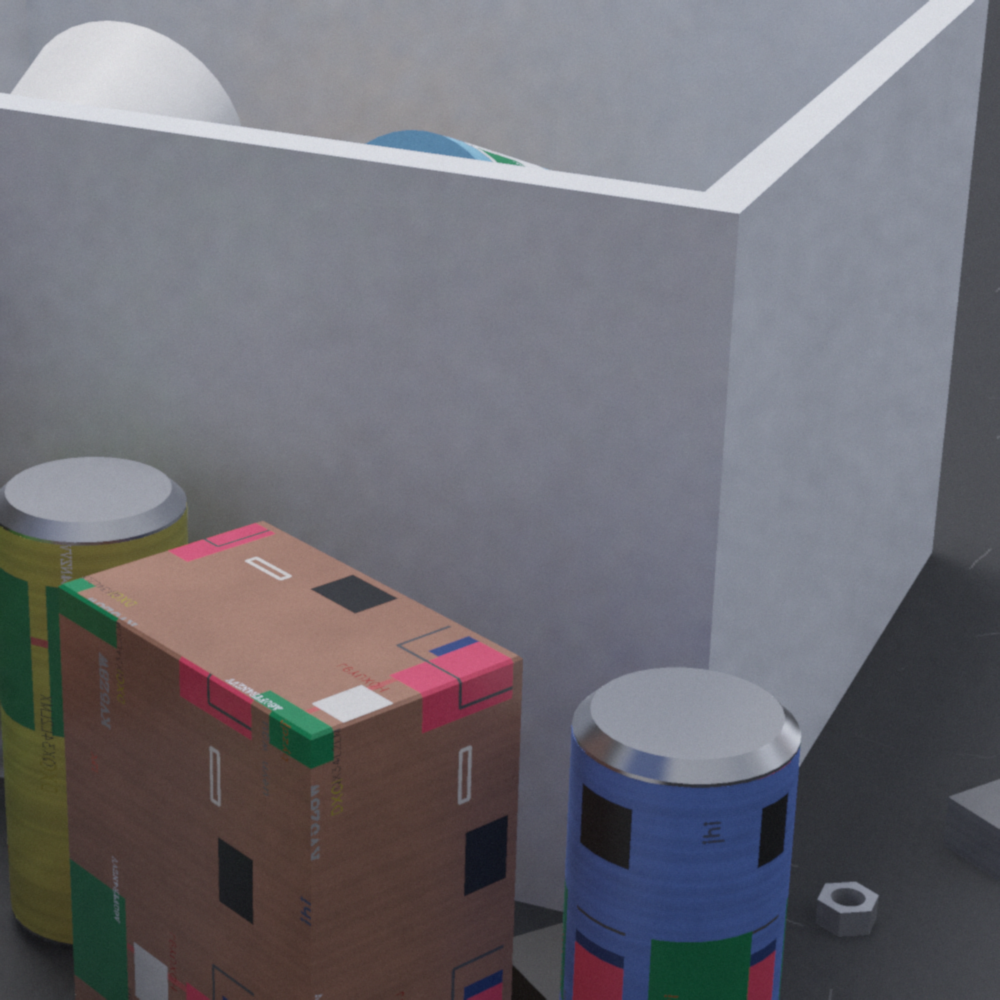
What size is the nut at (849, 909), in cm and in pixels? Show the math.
Actual size: about 1.7 cm
Edges: (817, 907), (876, 911)
Size in the image = sqrt((876 - 817)^2 + (911 - 907)^2) = 59 px
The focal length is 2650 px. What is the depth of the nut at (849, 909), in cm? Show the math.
Distance from the camera = focal length * actual size / size in the image = 2650 * 1.7 / 59 = 76.4 cm
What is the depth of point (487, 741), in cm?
60.0
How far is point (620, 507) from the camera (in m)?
0.72
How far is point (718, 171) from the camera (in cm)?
98.5
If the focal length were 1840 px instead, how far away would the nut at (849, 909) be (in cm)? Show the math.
Distance from the camera = focal length * actual size / size in the image = 1840 * 1.7 / 59 = 53.0 cm
